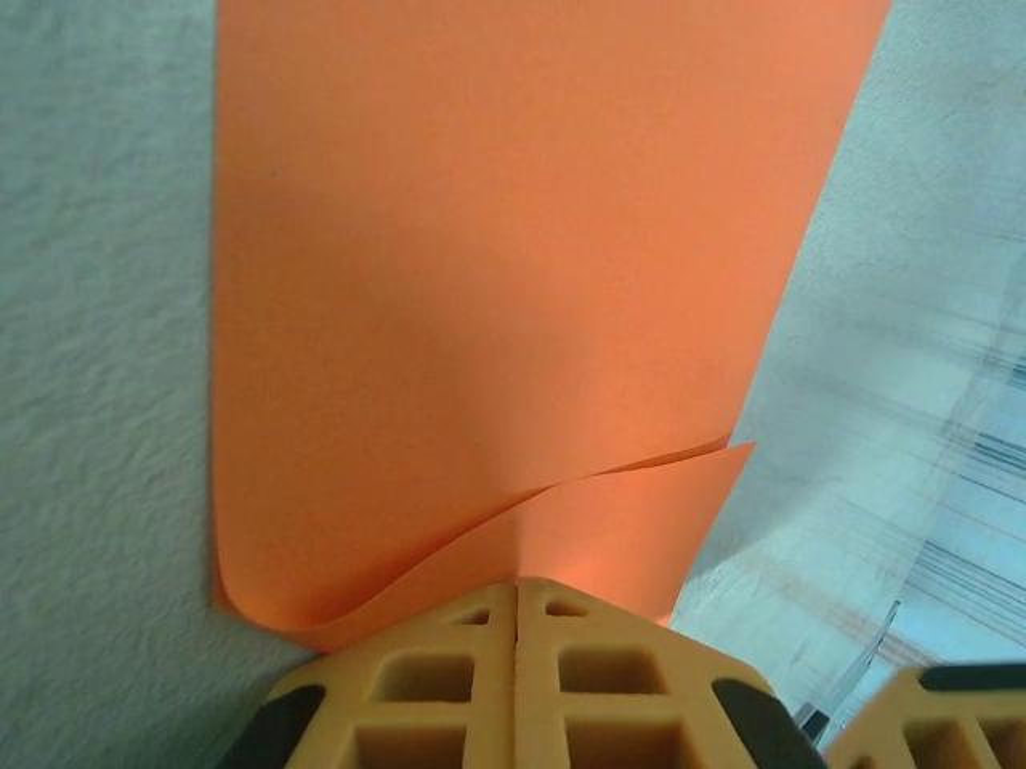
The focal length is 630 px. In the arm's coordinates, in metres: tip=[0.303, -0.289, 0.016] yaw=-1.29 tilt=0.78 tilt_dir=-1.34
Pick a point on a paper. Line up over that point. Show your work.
Paper: at (513, 273)
Where the gripper would land: (506, 604)
Offset right in the picture ≈ -0.001 m
Offset up in the picture ≈ 0.052 m
Picture right, in the arm's axes = (cos(yaw), sin(yaw)) = (cos(-1.29), sin(-1.29)) = (0.277, -0.961)
Picture up, in the arm's axes = (-sin(yaw), cos(yaw)) = (0.961, 0.277)
Move = offset right · picture right + offset up · picture up = -0.001 · (0.277, -0.961) + 0.052 · (0.961, 0.277) = (0.050, 0.015) m
Goal = tip + move = (0.303, -0.289) + (0.050, 0.015) = (0.353, -0.274) m
Distance to move = √(0.050² + 0.015²) = 0.052 m
Lined up before moving (within 0.02 m)? 0.052 ≥ 0.02, so no
